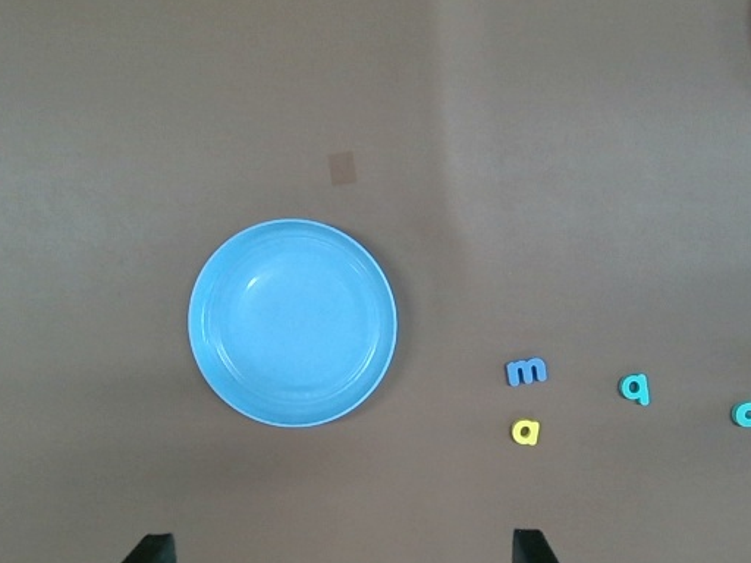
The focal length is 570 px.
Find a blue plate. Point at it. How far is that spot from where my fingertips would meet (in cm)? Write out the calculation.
Where the fingertips would meet: at (347, 542), depth ≈ 16.4 cm
Blue plate: at (292, 323), depth ≈ 55.7 cm
Forward = object depth - fingertip depth = 55.7 - 16.4 = 39.3 cm
Right of the fingertips ≈ -7.8 cm
Down from the fingertips ≈ -6.6 cm
Distance = sqrt(forward^2 + right^2 + down^2) = sqrt(39.3^2 + (-7.8)^2 + (-6.6)^2) = 40.6 cm
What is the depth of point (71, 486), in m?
0.587
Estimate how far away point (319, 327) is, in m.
0.556
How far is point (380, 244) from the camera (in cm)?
55.1
